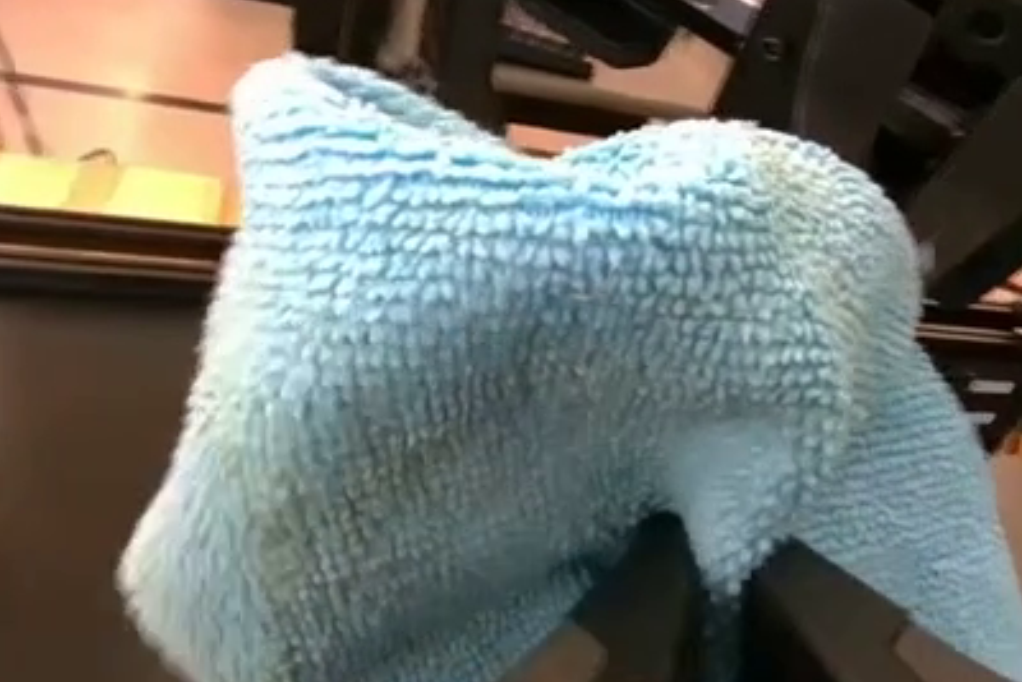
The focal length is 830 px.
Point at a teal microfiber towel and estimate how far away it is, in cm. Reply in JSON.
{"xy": [540, 348], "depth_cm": 9.1}
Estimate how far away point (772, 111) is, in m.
0.169
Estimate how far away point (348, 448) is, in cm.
9.1
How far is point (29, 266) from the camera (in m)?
0.530
